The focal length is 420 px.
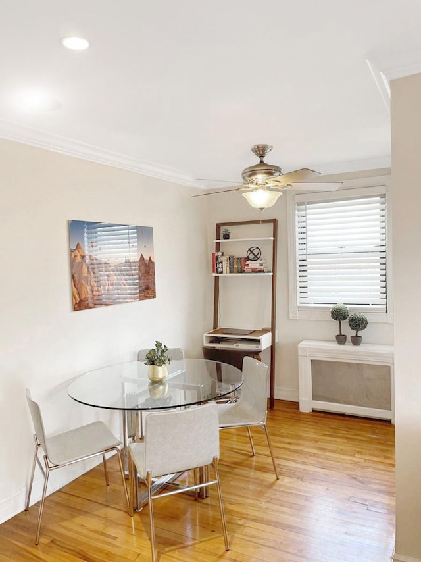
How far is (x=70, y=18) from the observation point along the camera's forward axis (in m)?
1.55

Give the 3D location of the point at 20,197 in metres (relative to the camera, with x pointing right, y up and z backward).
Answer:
(-1.27, 0.56, -2.80)

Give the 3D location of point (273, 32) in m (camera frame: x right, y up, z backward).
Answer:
(0.26, 1.01, -1.70)

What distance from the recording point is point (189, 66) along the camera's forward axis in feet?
6.45

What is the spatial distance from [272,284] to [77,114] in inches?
112

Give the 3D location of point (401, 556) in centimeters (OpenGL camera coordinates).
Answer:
(95, -136, -208)

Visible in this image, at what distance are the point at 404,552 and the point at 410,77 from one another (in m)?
2.31

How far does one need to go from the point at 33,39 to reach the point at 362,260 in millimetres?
3588

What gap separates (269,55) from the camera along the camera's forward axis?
189cm

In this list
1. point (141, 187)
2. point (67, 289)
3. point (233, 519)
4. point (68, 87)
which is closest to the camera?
point (68, 87)

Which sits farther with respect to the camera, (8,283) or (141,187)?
(141,187)

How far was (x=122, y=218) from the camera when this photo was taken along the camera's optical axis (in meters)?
3.69

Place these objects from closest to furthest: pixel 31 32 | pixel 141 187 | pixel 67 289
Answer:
pixel 31 32 → pixel 67 289 → pixel 141 187

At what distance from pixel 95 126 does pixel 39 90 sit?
23.9 inches

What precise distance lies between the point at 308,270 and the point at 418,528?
9.54 ft

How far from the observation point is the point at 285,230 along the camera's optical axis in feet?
15.4

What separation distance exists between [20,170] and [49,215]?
0.36 m

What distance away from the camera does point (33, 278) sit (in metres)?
2.88

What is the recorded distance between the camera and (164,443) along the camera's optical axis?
2.25 meters

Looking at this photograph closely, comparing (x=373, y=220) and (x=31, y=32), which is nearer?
(x=31, y=32)

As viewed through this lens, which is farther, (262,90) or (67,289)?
(67,289)

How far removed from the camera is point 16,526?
2611mm

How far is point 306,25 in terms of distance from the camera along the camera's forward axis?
1.66 metres
